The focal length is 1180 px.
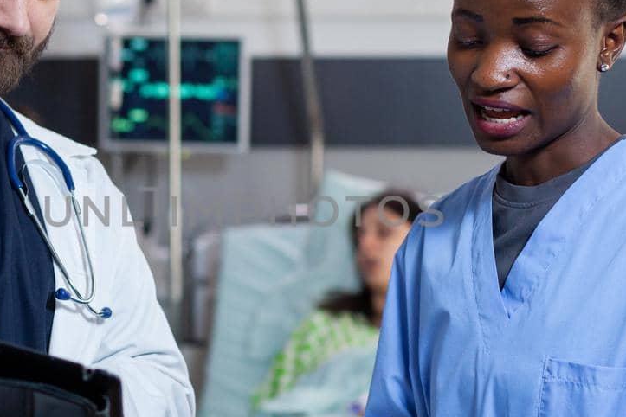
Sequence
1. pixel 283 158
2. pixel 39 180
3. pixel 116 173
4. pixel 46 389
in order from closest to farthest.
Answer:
pixel 46 389, pixel 39 180, pixel 116 173, pixel 283 158

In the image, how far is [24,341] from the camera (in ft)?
3.75

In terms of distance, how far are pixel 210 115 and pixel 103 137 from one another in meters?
0.35

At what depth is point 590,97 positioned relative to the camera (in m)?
1.05

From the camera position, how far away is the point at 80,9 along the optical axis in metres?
3.02

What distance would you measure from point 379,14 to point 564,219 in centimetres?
204

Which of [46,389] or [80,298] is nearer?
[46,389]

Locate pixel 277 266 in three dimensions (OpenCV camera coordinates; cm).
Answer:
(-9, 14, 290)

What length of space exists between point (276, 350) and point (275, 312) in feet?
0.30

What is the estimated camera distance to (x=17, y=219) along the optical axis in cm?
117

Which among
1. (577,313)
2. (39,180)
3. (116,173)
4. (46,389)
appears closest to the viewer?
(46,389)

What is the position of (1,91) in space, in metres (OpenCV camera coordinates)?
(-0.31, -0.12, 1.16)

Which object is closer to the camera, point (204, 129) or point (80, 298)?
point (80, 298)

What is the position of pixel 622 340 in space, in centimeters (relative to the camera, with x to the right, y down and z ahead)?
(25, 11, 97)

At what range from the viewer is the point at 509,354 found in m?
1.01

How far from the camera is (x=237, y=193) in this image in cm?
297

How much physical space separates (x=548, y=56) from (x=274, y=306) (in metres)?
1.92

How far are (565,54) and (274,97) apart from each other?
6.93ft

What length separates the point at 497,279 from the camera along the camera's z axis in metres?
1.06

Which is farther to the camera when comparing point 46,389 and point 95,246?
point 95,246

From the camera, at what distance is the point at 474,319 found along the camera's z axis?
1.05 metres

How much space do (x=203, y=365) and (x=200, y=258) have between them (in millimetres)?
263

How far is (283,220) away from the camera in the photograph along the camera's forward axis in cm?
265
